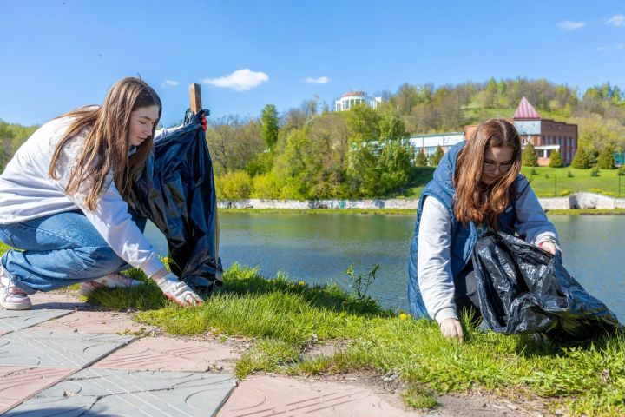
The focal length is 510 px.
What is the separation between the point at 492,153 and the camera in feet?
8.85

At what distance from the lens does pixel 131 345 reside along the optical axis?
7.89ft

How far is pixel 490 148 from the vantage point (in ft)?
8.83

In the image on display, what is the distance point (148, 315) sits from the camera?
9.55ft

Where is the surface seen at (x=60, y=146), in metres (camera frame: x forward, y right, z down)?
(2.85, -1.41, -0.35)

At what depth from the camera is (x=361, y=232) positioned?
2311cm

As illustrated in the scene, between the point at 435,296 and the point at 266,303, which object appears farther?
the point at 266,303

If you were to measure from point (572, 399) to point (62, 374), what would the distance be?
6.21 feet

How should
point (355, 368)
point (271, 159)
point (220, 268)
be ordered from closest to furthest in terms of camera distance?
1. point (355, 368)
2. point (220, 268)
3. point (271, 159)

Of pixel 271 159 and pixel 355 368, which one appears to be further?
pixel 271 159

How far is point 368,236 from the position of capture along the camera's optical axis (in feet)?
67.7

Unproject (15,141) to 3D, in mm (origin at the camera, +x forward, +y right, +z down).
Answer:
(59812, -34794, -7873)

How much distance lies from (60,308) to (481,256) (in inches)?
98.9

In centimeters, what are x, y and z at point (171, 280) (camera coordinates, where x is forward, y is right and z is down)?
(285, -79, 40)

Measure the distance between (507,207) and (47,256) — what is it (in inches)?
107

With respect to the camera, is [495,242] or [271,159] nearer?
[495,242]

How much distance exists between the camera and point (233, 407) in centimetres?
172

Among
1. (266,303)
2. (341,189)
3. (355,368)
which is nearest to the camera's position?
(355,368)

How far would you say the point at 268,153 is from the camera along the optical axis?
62500 millimetres

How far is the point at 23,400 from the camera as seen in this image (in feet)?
5.57

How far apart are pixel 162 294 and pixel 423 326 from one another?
5.48 ft

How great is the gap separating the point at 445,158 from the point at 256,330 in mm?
1437

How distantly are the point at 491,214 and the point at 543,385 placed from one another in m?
1.15
